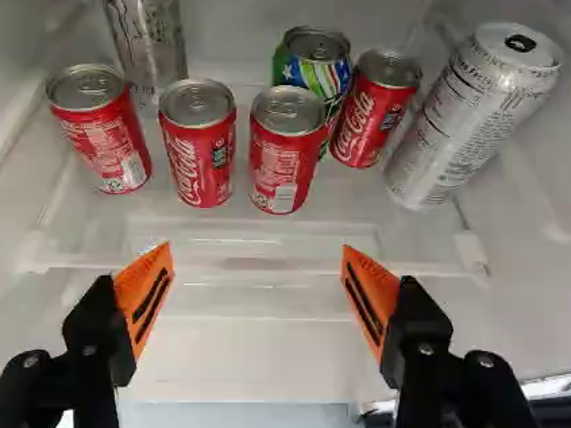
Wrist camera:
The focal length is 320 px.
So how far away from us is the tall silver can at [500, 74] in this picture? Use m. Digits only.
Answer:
0.196
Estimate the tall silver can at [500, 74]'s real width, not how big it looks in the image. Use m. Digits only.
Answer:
0.063
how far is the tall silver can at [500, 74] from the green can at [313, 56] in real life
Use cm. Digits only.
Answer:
12.4
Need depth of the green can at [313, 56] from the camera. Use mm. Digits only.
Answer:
254
